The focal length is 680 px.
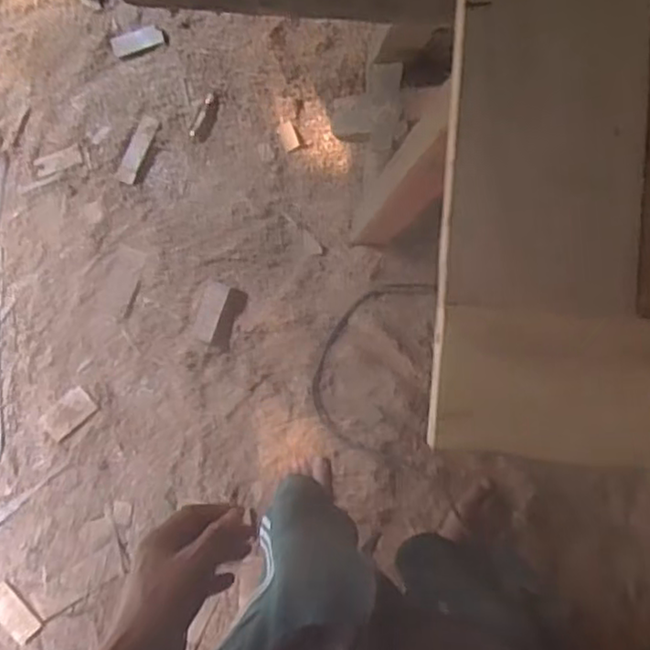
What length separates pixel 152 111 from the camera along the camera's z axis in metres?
1.15

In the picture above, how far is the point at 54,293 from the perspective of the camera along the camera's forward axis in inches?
47.45

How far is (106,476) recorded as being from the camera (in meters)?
1.23

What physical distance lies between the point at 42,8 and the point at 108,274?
45.1 cm

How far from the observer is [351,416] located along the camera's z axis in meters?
1.22

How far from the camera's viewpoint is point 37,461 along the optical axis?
1.22 m

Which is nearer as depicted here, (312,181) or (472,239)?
(472,239)

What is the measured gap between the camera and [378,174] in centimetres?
100.3

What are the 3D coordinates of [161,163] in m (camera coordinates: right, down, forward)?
(-0.282, -0.279, 1.167)

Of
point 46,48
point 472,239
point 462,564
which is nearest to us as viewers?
point 472,239

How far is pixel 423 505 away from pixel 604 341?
32.51 inches

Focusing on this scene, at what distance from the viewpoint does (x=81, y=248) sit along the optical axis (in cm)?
118.7

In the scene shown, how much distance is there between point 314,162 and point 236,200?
0.15 meters

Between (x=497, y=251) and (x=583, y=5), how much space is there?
0.18 meters

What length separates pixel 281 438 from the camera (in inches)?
47.92

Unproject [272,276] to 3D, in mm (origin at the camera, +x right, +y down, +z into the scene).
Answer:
(-92, -86, 1201)

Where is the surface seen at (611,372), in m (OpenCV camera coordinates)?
(0.192, 0.032, 0.456)

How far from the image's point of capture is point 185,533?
21.04 inches

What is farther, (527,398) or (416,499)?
(416,499)

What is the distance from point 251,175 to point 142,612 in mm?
837

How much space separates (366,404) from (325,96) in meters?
0.53

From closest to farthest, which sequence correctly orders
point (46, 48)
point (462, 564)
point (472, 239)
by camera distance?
1. point (472, 239)
2. point (462, 564)
3. point (46, 48)

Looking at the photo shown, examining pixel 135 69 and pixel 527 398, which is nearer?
pixel 527 398
